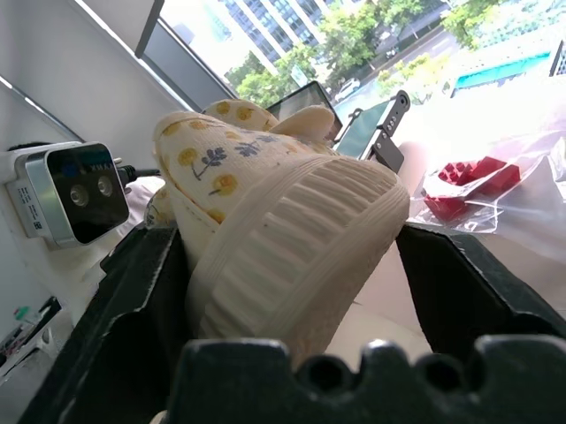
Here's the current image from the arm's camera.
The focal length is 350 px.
[INFO] closer to camera (pixel (294, 266) vs pixel (187, 141)): pixel (294, 266)
[INFO] spatial distance pixel (236, 240) to pixel (133, 294): 21mm
[INFO] pixel (248, 312) z-depth: 66mm
[INFO] depth reading for pixel (236, 240): 69mm
